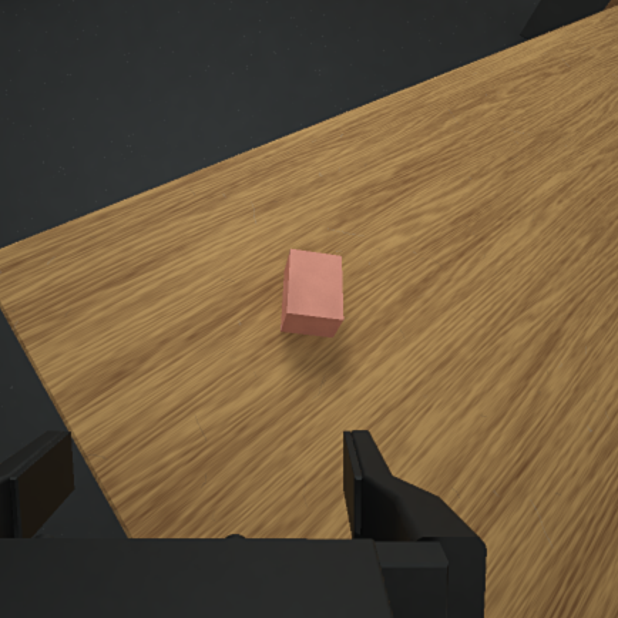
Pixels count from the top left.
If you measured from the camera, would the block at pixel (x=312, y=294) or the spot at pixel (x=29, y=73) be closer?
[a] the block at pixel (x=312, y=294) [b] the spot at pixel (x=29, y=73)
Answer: a
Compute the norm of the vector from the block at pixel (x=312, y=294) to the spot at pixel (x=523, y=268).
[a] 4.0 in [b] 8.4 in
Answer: b
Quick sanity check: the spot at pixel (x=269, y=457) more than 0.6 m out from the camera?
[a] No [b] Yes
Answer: a
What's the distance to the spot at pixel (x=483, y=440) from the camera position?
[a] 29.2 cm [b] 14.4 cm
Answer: a
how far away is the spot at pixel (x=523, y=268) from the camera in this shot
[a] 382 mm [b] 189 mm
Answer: a
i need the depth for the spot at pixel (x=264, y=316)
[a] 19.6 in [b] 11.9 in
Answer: b
